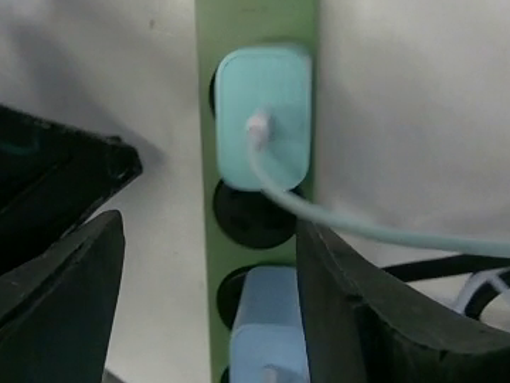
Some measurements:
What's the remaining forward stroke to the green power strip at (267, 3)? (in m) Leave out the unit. 0.092
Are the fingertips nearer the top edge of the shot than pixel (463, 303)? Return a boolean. True
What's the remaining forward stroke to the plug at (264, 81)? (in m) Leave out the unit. 0.040
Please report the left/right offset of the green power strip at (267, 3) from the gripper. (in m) right by 0.019
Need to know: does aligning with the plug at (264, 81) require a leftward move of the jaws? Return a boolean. False
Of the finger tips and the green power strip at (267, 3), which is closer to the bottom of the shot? The finger tips
